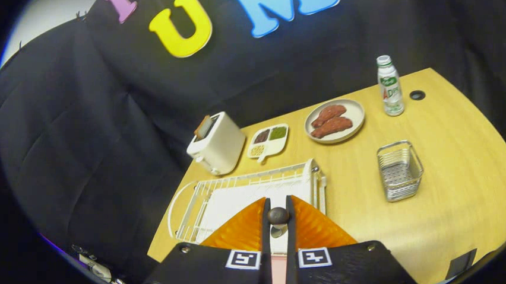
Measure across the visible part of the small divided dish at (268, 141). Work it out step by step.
Real size ≈ 17.9 cm
Opposite edges: (246, 153), (288, 131)
Size in the image = √((288 − 246)² + (153 − 131)²) = 47 px
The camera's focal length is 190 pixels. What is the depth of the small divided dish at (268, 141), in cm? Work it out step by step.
Distance = focal length × real size / size in the image = 190 × 17.9 / 47 = 72.4 cm
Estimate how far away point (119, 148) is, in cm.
76.2
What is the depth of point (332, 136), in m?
0.573
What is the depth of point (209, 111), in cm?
89.1
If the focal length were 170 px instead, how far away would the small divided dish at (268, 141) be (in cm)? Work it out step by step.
Distance = focal length × real size / size in the image = 170 × 17.9 / 47 = 64.7 cm
